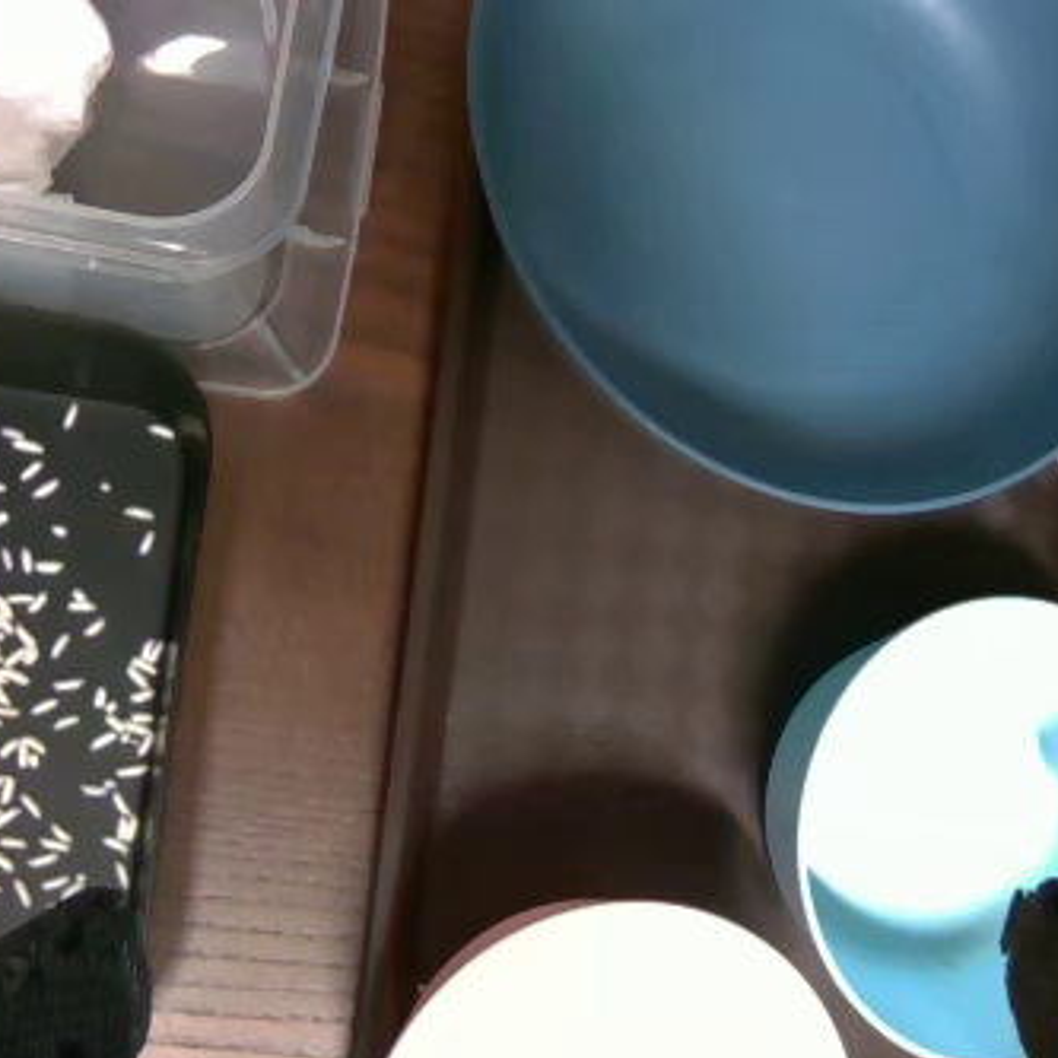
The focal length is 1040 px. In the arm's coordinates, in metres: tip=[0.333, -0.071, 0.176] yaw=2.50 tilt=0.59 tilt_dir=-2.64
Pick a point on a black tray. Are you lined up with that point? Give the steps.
Black tray: pixel (23, 363)
Spot straight below the gripper: (378, 753)
Offset right in the picture: about -0.088 m
Offset up in the picture: about 0.095 m
Picture right, in the arm's axes = (cos(yaw), sin(yaw)) = (cos(2.50), sin(2.50)) = (-0.801, 0.598)
Picture up, in the arm's axes = (-sin(yaw), cos(yaw)) = (-0.598, -0.801)
Move = offset right * picture right + offset up * picture up = -0.088 * (-0.801, 0.598) + 0.095 * (-0.598, -0.801) = (0.014, -0.129) m
Goal = tip + move = (0.333, -0.071) + (0.014, -0.129) = (0.347, -0.200) m
Length of the move = sqrt(0.014^2 + (-0.129)^2) = 0.130 m
Lined up (within 0.02 m)? 0.130 >= 0.02, so no
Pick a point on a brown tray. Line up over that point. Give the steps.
Brown tray: pixel (643, 598)
Spot straight below the gripper: (378, 753)
Offset right in the picture: about 0.072 m
Offset up in the picture: about 0.042 m
Picture right, in the arm's axes = (cos(yaw), sin(yaw)) = (cos(2.50), sin(2.50)) = (-0.801, 0.598)
Picture up, in the arm's axes = (-sin(yaw), cos(yaw)) = (-0.598, -0.801)
Move = offset right * picture right + offset up * picture up = 0.072 * (-0.801, 0.598) + 0.042 * (-0.598, -0.801) = (-0.083, 0.009) m
Goal = tip + move = (0.333, -0.071) + (-0.083, 0.009) = (0.250, -0.062) m
Length of the move = sqrt((-0.083)^2 + 0.009^2) = 0.083 m
Lined up already (within 0.02 m)? 0.083 >= 0.02, so no
